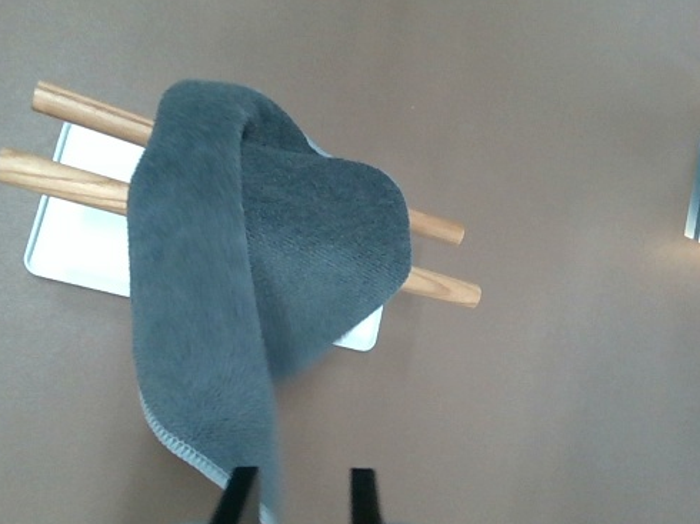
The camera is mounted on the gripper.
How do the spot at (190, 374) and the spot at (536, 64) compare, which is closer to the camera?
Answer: the spot at (190, 374)
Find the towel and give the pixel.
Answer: (265, 256)
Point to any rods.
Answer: (73, 102)
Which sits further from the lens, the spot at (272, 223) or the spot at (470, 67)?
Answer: the spot at (470, 67)
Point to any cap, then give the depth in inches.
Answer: no cap in view
